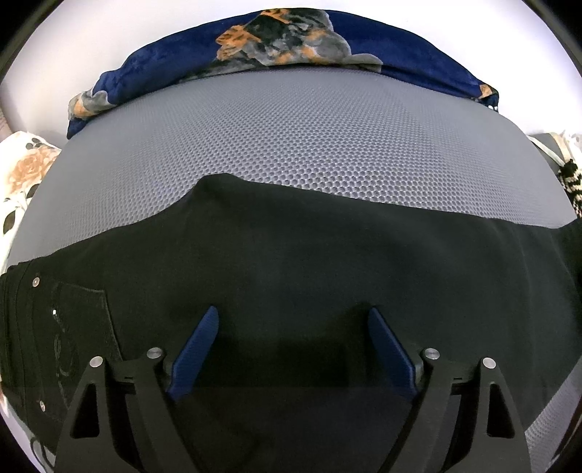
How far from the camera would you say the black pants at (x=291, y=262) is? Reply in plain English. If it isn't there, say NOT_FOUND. From the viewpoint of this photo, the black pants at (x=291, y=262) is 12.6 cm away.
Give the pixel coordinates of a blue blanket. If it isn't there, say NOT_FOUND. (x=164, y=73)
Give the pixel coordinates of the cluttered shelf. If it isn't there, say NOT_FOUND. NOT_FOUND
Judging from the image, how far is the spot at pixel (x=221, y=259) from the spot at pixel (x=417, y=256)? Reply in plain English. Measured in 3D, the distance from the spot at pixel (x=221, y=259) to the spot at pixel (x=417, y=256) is 12.1 cm.
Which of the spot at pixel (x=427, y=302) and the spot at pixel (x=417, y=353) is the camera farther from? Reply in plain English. Between the spot at pixel (x=427, y=302) and the spot at pixel (x=417, y=353), the object deeper in the scene is the spot at pixel (x=427, y=302).
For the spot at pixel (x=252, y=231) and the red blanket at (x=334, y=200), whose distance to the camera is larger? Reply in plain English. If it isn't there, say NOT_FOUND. NOT_FOUND
